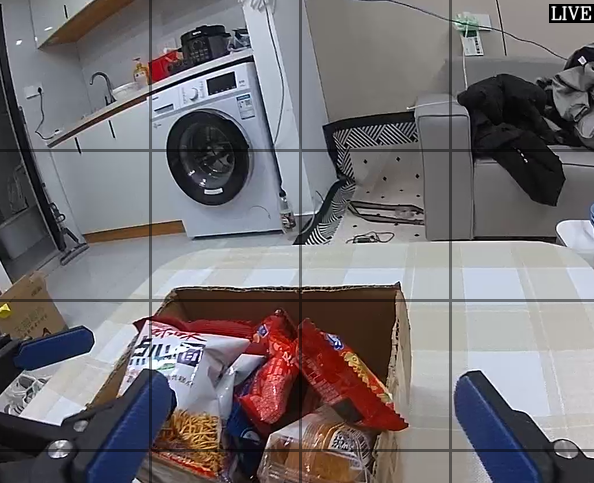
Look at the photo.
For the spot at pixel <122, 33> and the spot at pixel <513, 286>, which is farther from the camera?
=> the spot at pixel <122, 33>
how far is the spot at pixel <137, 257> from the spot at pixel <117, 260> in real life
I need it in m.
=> ~0.18 meters
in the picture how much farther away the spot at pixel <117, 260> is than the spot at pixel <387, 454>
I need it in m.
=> ~2.07 meters
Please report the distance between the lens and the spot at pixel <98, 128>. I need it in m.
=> ~2.15 meters
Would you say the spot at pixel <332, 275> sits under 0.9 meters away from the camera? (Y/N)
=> Y
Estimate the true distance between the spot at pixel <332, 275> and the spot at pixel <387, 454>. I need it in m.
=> ~0.36 meters
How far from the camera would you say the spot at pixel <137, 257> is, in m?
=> ~2.19 meters
